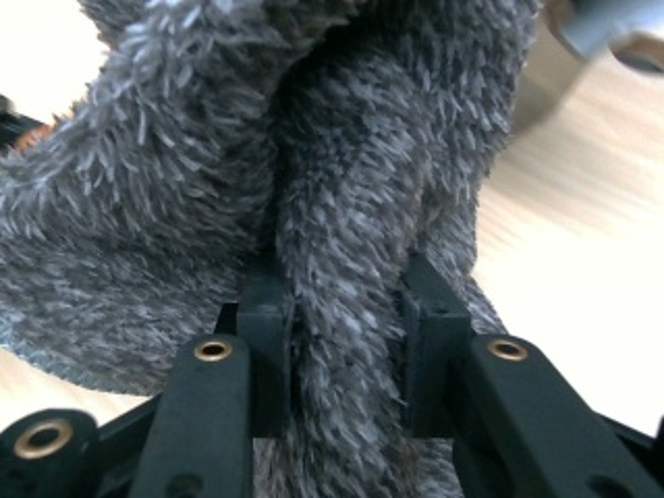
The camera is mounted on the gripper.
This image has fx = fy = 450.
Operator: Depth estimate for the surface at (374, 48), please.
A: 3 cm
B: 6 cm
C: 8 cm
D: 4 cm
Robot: C
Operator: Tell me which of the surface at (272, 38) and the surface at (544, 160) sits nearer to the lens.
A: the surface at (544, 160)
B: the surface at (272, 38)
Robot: B
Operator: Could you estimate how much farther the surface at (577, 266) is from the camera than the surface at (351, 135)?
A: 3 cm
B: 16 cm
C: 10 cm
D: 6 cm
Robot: B
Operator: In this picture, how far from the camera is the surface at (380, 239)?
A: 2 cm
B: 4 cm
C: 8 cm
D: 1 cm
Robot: C
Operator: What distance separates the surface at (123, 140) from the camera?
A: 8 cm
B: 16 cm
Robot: A
